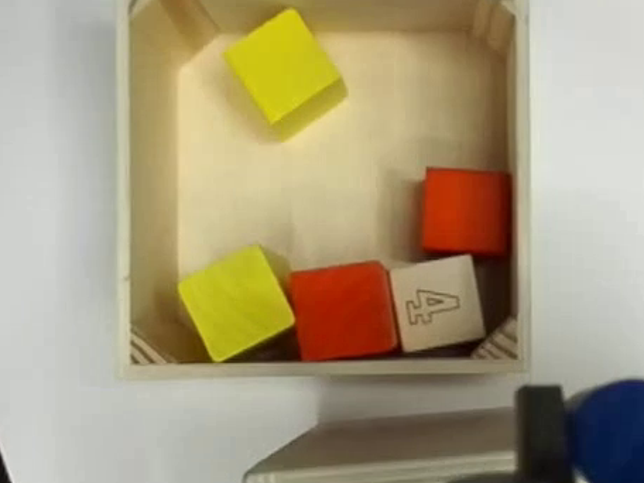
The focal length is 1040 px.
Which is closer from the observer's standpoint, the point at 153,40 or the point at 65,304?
the point at 153,40

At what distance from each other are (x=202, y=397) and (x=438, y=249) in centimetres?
10.7

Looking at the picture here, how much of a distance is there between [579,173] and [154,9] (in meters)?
0.159

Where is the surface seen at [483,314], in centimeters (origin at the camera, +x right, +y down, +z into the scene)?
(5.9, 2.6, 37.3)

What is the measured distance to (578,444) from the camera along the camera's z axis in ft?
0.470

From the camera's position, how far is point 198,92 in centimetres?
40.5

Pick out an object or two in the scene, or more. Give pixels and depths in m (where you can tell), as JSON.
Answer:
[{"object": "toy box", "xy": [377, 449]}, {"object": "low wooden tray", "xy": [126, 165], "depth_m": 0.344}]

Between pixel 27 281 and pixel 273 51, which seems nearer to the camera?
pixel 273 51

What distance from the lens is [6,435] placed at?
403 mm

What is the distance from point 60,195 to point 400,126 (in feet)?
0.424

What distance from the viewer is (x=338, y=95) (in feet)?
1.266

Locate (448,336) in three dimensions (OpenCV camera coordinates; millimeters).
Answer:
(43, 33, 354)

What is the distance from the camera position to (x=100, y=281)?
40.5 cm

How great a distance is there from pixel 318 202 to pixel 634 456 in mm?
263

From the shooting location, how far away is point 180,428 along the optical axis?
0.395 metres

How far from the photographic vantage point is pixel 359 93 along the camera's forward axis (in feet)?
1.301

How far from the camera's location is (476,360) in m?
0.323
